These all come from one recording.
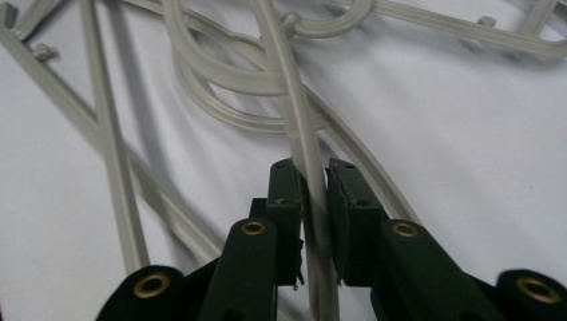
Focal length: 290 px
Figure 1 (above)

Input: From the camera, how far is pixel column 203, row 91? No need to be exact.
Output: approximately 7 inches
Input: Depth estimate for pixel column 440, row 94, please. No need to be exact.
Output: approximately 7 inches
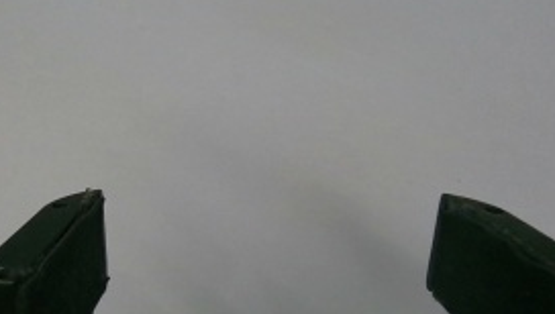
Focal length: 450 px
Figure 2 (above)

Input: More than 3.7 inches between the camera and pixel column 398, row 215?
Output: yes
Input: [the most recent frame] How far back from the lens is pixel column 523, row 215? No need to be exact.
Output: approximately 7 inches
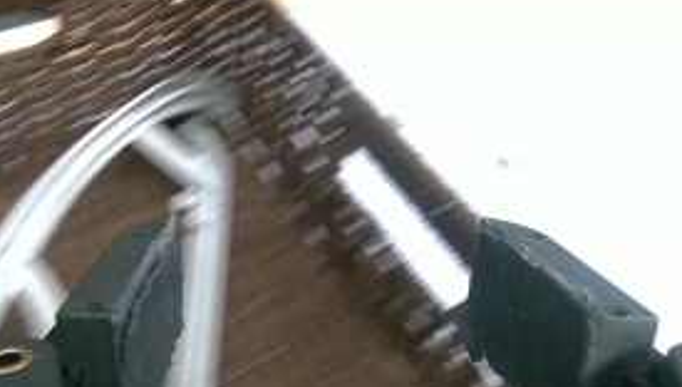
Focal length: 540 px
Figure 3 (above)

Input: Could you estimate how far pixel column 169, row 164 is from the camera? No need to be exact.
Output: approximately 12 inches
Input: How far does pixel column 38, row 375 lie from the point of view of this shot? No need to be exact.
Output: approximately 2 inches
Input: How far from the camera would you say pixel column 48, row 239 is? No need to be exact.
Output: approximately 11 inches
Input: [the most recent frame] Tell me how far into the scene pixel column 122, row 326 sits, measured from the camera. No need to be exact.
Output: approximately 3 inches
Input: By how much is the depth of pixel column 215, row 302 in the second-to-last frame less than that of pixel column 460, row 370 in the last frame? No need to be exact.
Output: 3 inches
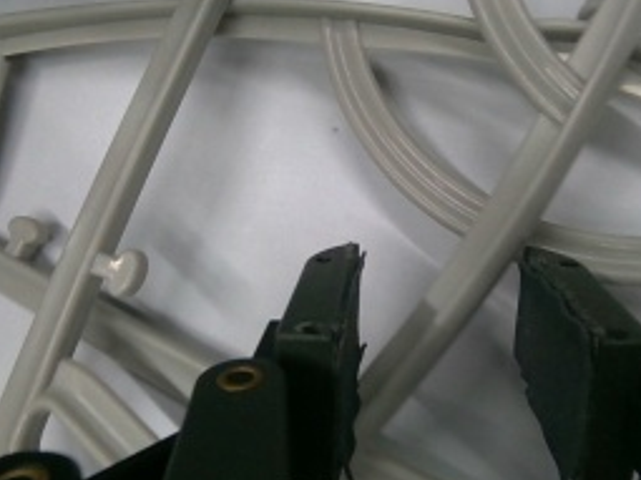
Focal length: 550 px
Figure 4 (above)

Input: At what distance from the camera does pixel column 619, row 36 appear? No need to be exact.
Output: approximately 4 inches
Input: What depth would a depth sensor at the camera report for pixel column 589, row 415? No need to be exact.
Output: approximately 3 inches
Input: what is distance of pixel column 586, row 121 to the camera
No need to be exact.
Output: approximately 4 inches
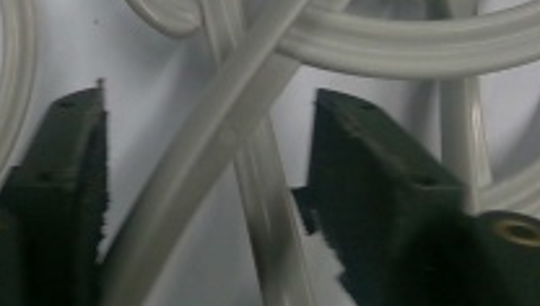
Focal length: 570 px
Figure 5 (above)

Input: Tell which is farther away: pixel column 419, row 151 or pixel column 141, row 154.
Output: pixel column 141, row 154
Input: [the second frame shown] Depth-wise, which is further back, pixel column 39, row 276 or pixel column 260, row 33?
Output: pixel column 260, row 33
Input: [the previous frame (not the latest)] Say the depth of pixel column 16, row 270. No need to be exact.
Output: approximately 6 inches
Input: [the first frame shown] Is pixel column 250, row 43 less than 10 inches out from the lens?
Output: yes
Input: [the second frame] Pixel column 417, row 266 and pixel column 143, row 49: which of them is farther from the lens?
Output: pixel column 143, row 49
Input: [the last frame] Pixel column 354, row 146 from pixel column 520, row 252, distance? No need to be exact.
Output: approximately 1 inch
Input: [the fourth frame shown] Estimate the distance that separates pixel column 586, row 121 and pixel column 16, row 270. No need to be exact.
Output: approximately 6 inches
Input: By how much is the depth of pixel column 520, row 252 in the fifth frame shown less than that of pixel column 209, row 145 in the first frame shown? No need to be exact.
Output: 4 inches
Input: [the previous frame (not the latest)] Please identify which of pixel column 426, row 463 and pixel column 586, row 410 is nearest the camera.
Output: pixel column 586, row 410
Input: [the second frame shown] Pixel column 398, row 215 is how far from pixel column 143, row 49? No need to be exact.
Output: approximately 6 inches
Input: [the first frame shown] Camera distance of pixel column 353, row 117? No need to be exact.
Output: approximately 7 inches
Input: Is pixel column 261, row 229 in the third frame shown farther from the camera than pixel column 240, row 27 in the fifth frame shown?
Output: yes
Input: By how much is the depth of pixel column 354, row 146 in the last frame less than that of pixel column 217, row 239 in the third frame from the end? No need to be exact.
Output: 8 inches
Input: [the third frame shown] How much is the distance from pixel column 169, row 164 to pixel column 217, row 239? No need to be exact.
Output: approximately 2 inches
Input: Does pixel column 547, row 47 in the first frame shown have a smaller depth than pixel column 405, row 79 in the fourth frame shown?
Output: no
